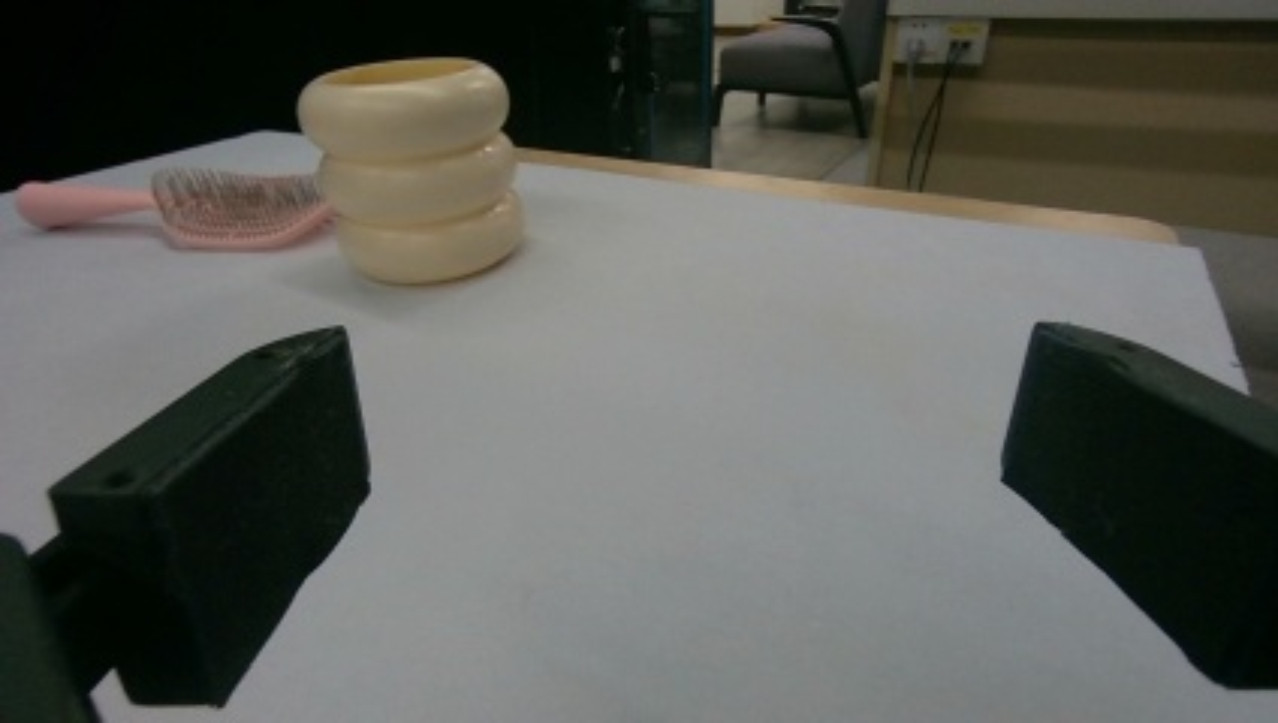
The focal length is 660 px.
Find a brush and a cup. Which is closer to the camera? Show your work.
Brush: pixel (197, 206), depth ≈ 42.3 cm
Cup: pixel (411, 167), depth ≈ 31.5 cm
Comparison: 31.5 < 42.3
Answer: cup
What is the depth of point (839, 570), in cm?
17.7
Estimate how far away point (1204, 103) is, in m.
1.122
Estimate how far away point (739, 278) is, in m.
0.334
